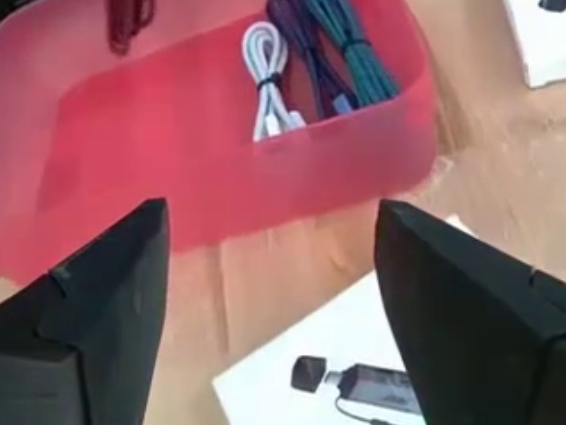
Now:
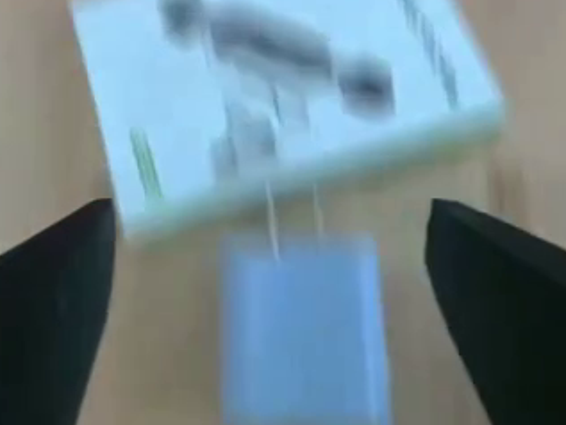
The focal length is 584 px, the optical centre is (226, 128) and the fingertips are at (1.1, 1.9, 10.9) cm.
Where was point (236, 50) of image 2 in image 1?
[363, 385]
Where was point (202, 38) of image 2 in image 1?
[326, 382]
